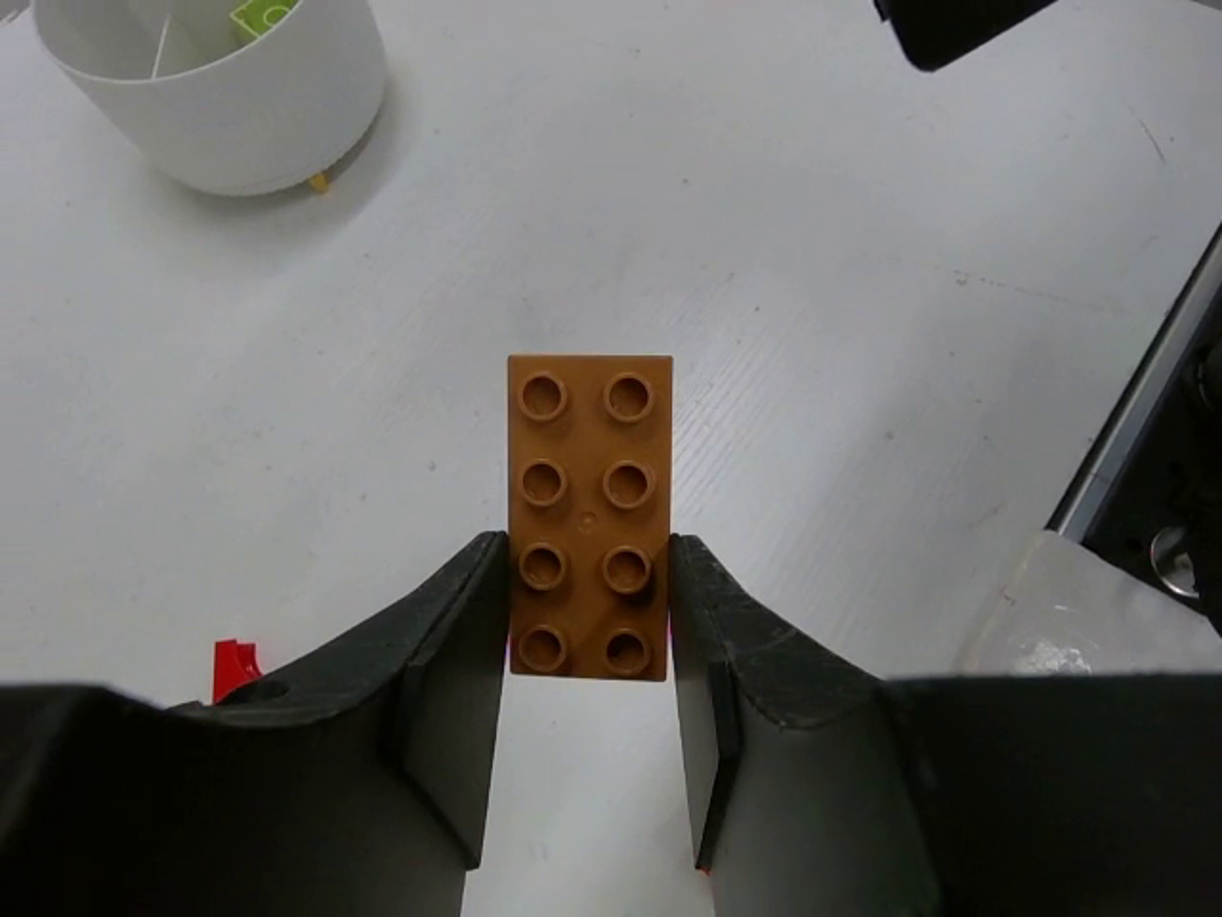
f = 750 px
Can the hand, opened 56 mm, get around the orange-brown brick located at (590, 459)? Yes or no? yes
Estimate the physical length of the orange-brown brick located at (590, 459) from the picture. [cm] 6.2 cm
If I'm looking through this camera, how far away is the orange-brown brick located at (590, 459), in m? 0.142 m
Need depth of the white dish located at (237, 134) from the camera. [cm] 35.9 cm
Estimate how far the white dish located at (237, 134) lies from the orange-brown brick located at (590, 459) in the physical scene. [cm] 32.3 cm
